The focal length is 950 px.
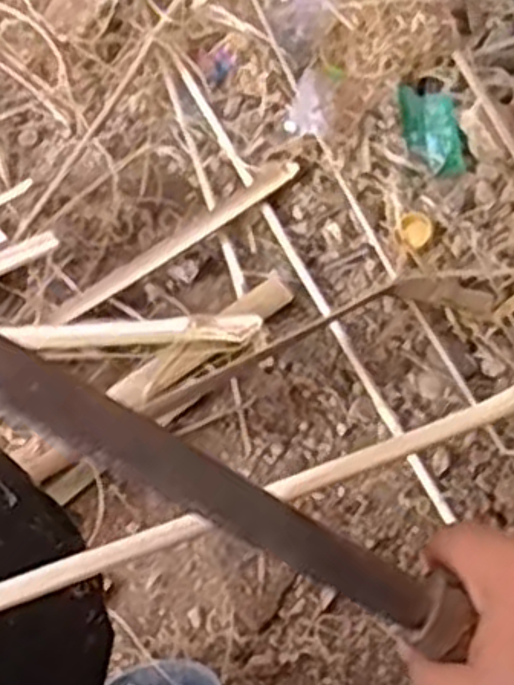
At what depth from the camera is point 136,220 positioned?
1.061 m

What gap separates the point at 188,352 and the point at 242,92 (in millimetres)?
354

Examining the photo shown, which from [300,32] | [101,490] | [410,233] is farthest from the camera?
[300,32]

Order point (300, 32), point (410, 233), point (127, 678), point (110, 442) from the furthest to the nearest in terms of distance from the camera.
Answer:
point (300, 32) → point (410, 233) → point (127, 678) → point (110, 442)

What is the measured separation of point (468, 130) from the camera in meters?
1.028

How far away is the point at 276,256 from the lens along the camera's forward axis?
1.017 meters

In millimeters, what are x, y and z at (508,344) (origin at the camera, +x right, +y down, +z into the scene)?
(249, 2, 934)

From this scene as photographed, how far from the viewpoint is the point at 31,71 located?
45.12 inches

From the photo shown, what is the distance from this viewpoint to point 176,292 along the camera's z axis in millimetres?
1015

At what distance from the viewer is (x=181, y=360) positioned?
0.914 metres

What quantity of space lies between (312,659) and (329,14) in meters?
0.723

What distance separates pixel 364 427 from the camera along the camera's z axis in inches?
35.43

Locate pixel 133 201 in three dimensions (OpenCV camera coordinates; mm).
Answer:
(-131, -148, 1064)

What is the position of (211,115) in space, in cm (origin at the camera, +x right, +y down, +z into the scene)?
(-4.8, -24.7, 110.3)

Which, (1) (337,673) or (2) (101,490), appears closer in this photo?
(1) (337,673)

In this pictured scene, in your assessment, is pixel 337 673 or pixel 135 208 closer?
pixel 337 673

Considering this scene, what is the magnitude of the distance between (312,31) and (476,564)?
897 mm

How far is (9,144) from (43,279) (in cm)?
20.2

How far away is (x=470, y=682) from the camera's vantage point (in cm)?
30.8

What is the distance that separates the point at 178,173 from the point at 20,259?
21.8 cm

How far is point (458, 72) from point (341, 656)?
0.634 m

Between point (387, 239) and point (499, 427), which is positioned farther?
point (387, 239)

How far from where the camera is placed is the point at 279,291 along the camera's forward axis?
0.987m
